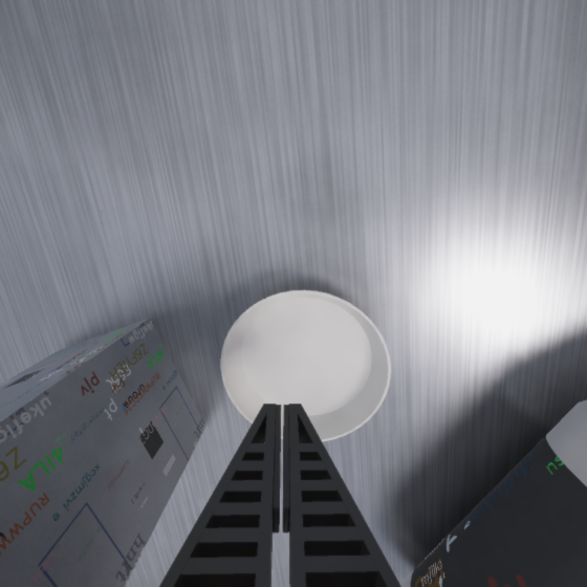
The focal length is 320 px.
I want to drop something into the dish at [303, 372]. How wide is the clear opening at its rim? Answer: about 7.4 centimetres
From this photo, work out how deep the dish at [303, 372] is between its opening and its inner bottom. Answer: about 1.2 centimetres
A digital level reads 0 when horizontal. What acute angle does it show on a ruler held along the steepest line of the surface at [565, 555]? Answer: about 56 degrees
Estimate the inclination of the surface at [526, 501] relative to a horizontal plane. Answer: about 89 degrees
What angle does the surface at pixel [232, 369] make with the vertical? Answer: about 26 degrees
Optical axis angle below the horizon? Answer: about 73 degrees
